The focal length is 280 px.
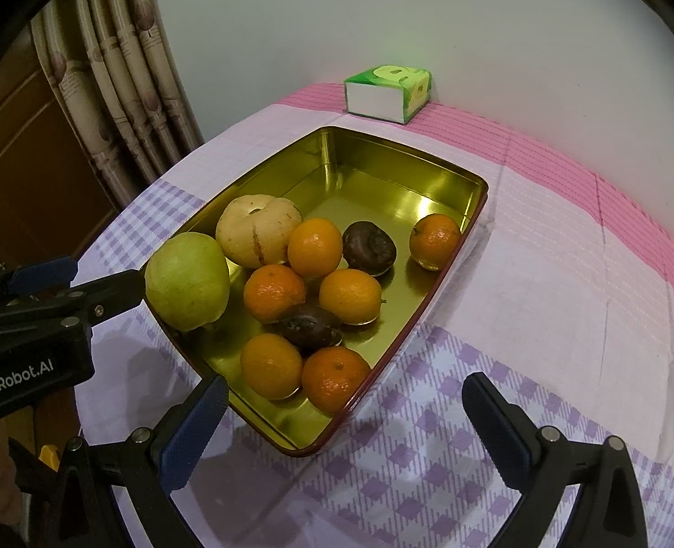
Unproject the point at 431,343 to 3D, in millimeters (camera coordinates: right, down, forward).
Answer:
(63, 45, 172)

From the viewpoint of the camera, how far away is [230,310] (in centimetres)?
20.0

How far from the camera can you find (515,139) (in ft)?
1.070

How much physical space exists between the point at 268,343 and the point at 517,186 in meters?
0.305

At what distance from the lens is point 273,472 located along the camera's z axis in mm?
133

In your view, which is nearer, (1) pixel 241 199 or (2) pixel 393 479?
(2) pixel 393 479

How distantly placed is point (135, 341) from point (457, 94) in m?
0.547

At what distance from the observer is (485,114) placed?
1.181 ft

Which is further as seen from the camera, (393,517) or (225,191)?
(225,191)

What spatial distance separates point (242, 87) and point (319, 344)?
2.564 ft

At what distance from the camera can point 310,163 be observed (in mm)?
273

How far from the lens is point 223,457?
5.47 inches

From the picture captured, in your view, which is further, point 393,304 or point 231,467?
point 393,304

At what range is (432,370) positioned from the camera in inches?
6.38

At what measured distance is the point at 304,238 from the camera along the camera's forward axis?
17.7cm

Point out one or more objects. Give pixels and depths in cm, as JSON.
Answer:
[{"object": "gold tray", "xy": [406, 200], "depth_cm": 25.1}]

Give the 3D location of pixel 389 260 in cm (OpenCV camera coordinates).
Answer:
(3.7, -1.0, 19.4)

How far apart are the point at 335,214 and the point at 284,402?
0.163 m
